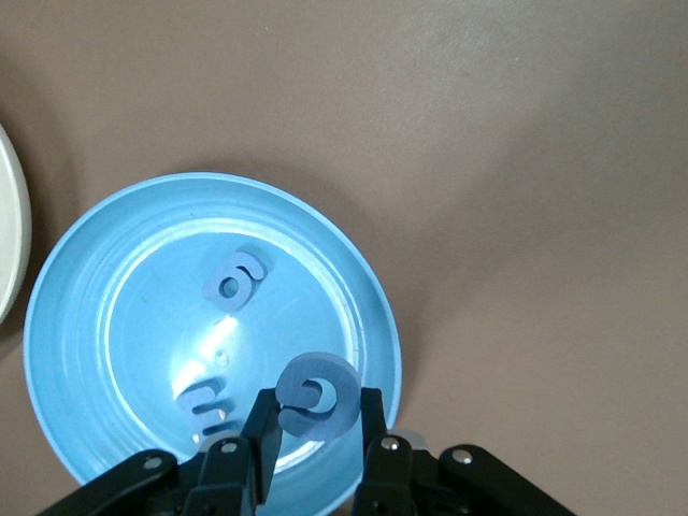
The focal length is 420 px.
How far is the blue letter at x=317, y=397 from me, looking through this camera (cm)? 15.1
Depth to the point at x=253, y=381, please. Use cm. 23.5
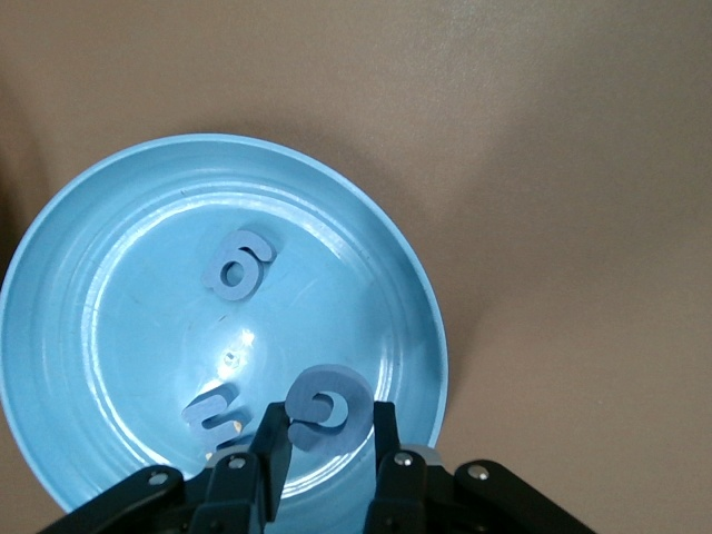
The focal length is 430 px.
How far is the blue letter at x=326, y=408 from me, looking through this camera (cm)? 14.9
Depth to the point at x=678, y=223, please. Use cm. 18.9
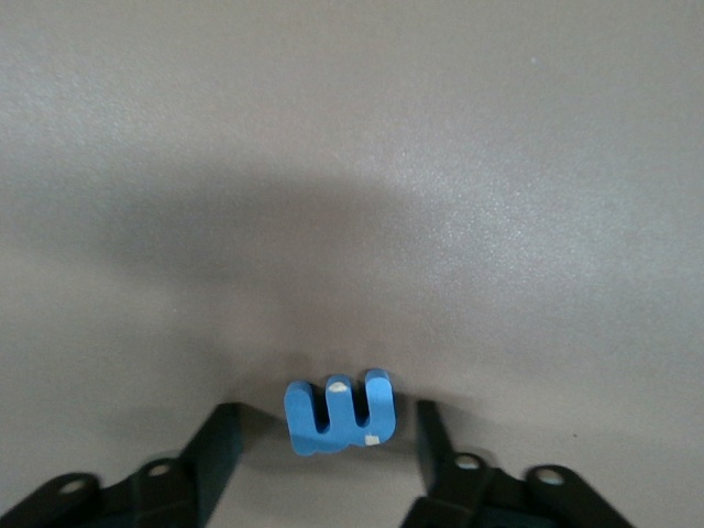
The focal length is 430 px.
How far is the blue three-pronged letter at x=339, y=413 from me, looking through this camera (cm)? 14.3
Depth to the point at x=285, y=201, please. Use cm. 14.3
